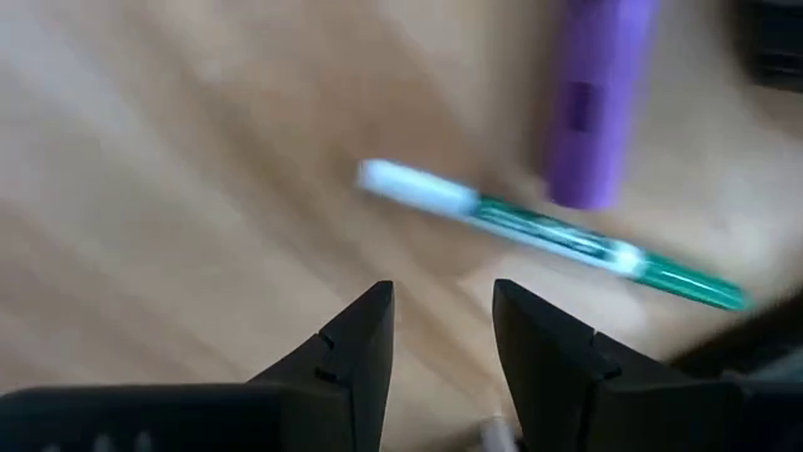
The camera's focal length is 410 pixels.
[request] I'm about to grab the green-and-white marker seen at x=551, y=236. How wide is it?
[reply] Roughly 10 millimeters.
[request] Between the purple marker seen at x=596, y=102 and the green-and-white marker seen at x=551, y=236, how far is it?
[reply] Roughly 42 millimeters.
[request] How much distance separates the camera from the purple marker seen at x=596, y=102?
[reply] Roughly 99 millimeters.
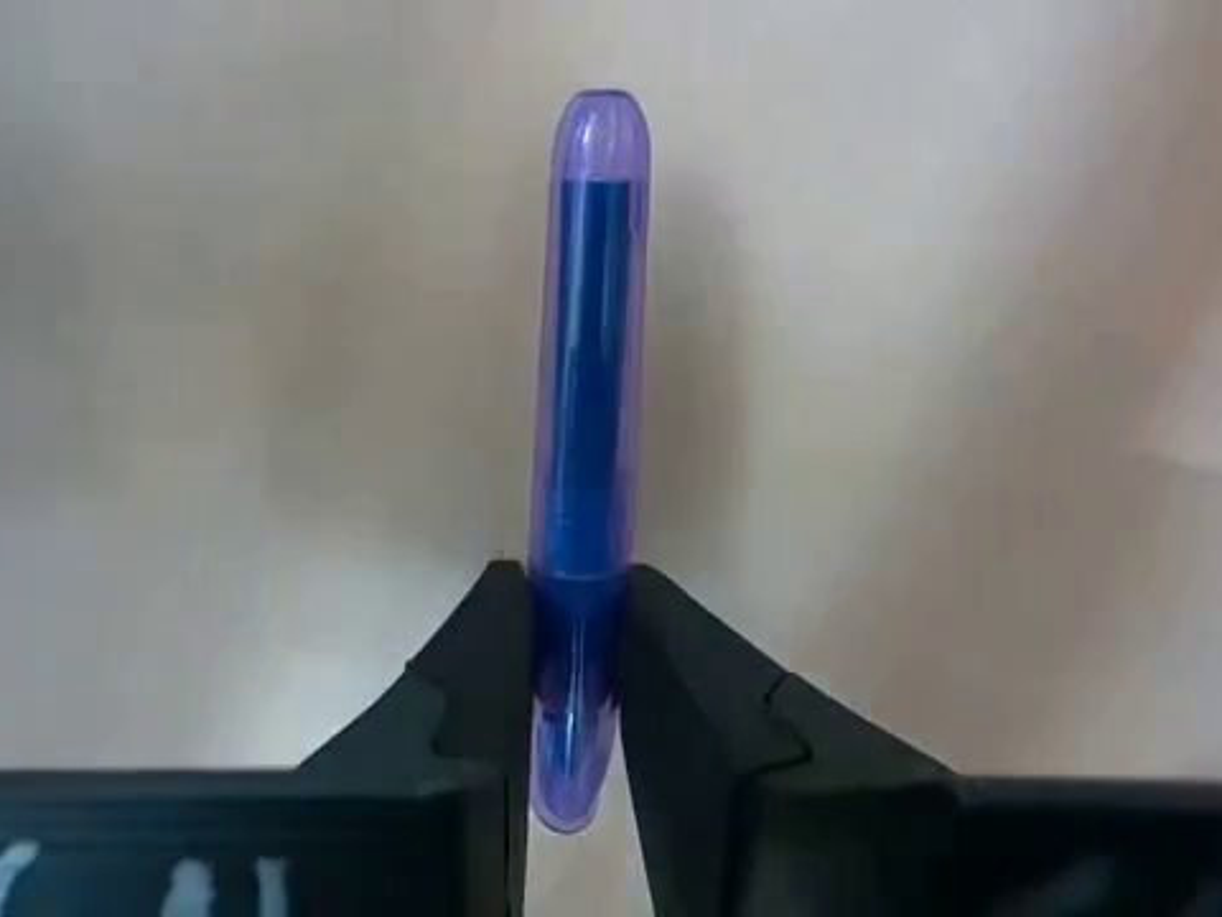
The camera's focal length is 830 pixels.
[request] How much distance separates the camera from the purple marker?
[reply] Roughly 84 millimeters.
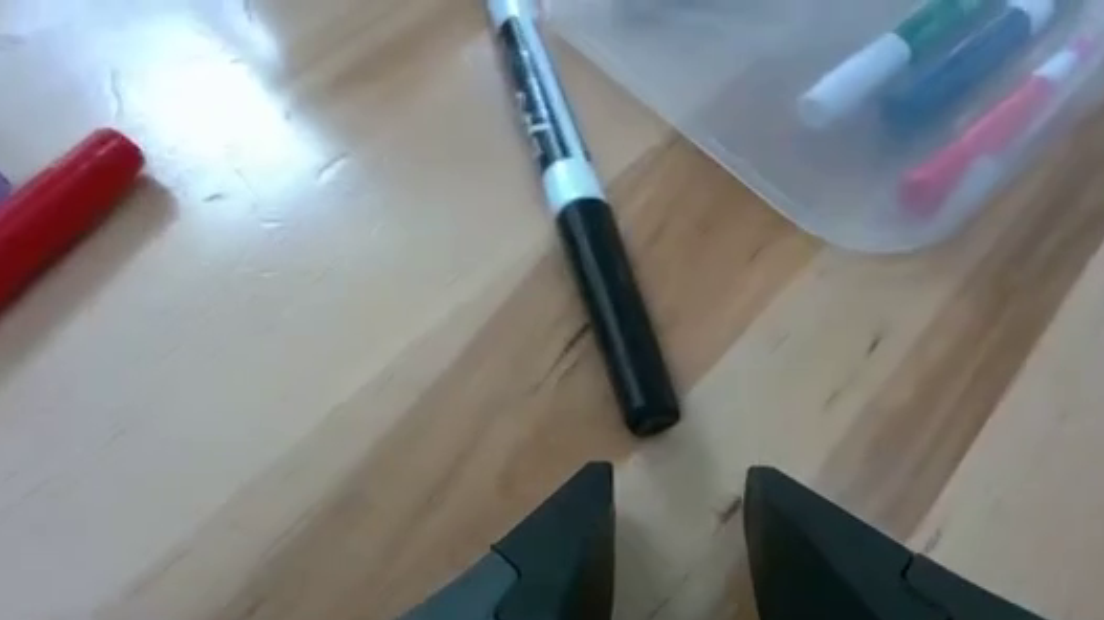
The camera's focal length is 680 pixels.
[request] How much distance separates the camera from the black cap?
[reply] Roughly 134 millimeters.
